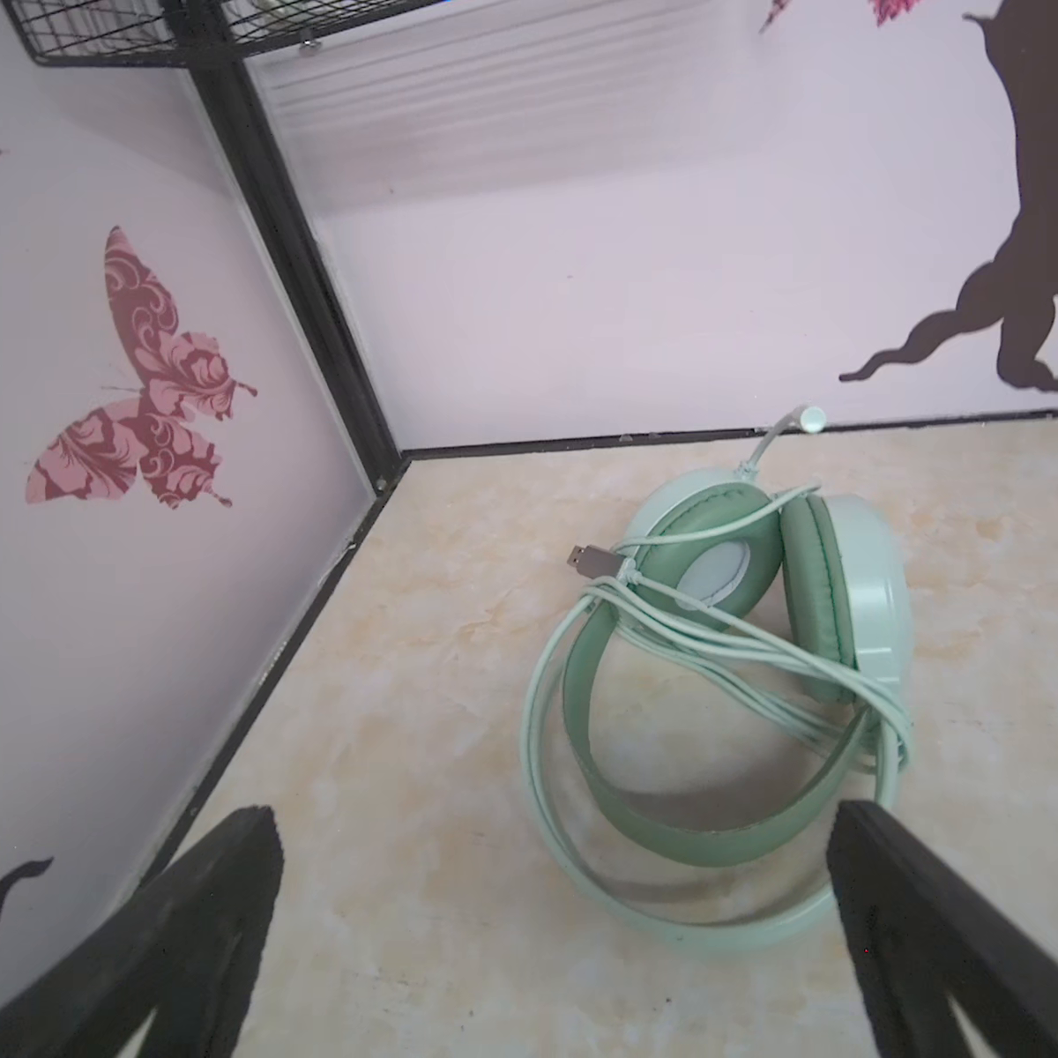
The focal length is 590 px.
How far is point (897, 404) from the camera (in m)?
0.517
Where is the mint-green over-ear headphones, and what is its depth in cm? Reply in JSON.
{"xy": [729, 563], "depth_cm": 33.6}
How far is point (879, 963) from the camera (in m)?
0.082
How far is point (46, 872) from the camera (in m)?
0.337
